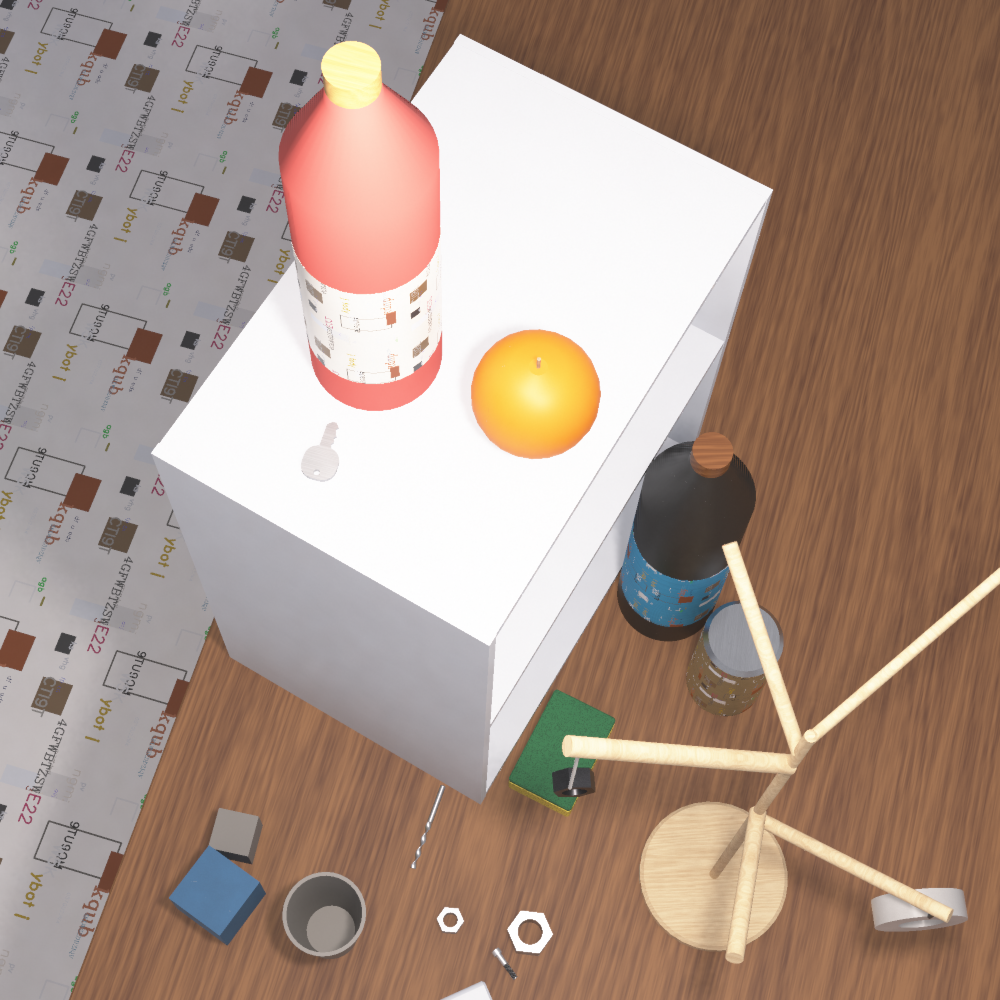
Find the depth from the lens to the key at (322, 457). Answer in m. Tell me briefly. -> Close to 1.14 meters.
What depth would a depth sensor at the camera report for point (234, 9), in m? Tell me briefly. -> 2.72 meters from the camera.
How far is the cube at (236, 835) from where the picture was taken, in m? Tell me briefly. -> 1.45 meters or so.
